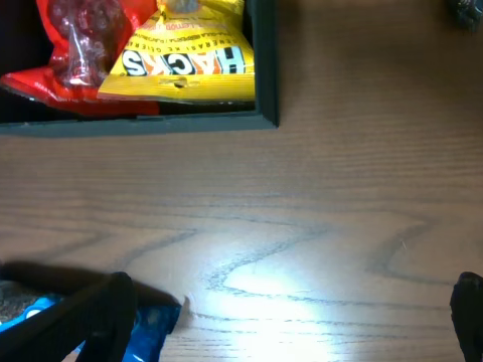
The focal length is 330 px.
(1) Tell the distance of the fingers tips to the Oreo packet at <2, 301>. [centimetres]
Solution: Approximately 29.1 cm.
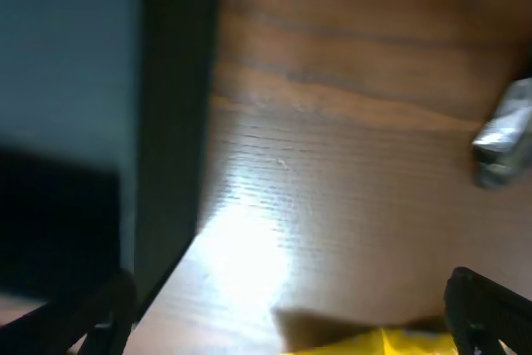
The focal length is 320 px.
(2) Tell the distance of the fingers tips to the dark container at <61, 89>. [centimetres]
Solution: Approximately 18.9 cm.
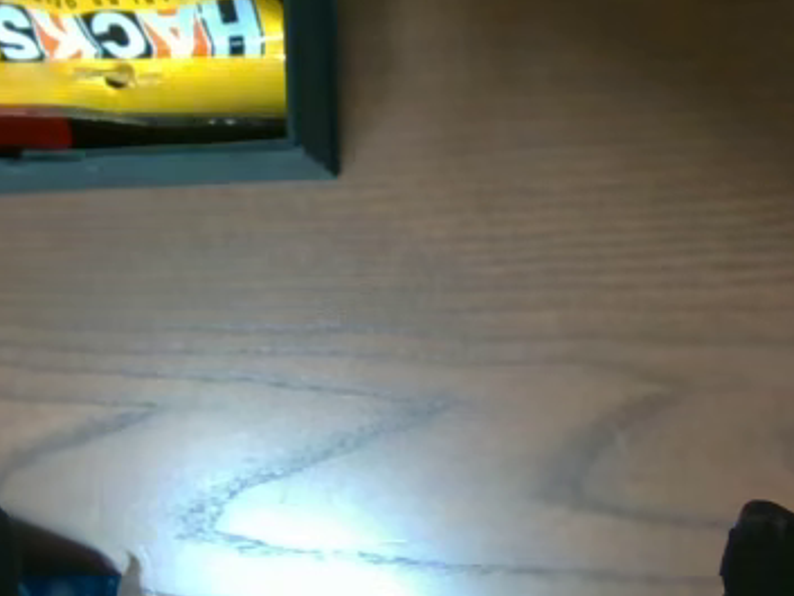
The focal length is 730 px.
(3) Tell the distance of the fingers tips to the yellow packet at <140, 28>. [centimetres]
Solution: Approximately 18.7 cm.
